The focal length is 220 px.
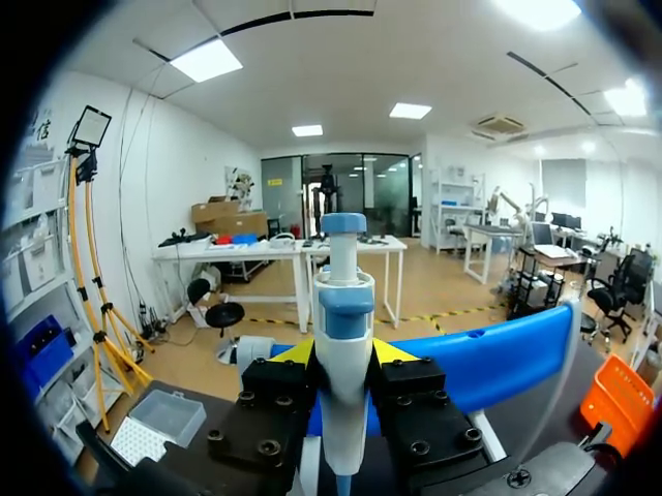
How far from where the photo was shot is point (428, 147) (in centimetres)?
394.4

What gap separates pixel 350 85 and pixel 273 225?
10.043ft

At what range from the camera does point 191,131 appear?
223.0 centimetres

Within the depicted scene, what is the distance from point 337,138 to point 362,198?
1684 millimetres

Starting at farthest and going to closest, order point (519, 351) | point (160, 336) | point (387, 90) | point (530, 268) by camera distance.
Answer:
point (387, 90)
point (530, 268)
point (160, 336)
point (519, 351)

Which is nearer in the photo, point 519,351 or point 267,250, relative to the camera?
point 519,351

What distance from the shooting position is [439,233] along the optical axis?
13.366 feet

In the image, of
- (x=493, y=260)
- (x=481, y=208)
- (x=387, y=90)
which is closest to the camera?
(x=387, y=90)

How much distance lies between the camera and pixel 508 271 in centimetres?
241.4

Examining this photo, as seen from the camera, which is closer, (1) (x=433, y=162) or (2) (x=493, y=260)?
(2) (x=493, y=260)

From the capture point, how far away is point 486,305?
80.20 inches

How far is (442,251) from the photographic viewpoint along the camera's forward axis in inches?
168.02

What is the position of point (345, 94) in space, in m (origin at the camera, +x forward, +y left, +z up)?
(2.452, -0.055, 2.303)

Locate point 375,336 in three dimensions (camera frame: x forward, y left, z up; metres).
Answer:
(1.757, -0.286, -0.654)

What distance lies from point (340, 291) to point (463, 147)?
205.76 inches

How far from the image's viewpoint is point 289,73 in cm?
178.6

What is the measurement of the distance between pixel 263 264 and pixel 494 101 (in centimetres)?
448.1

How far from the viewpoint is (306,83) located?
205.8 centimetres

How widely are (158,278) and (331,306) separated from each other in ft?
8.98

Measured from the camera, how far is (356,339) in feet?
0.26

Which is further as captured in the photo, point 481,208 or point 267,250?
point 481,208

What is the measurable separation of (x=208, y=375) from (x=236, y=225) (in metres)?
2.02

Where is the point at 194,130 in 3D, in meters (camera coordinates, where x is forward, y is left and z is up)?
(2.303, 2.184, 1.906)
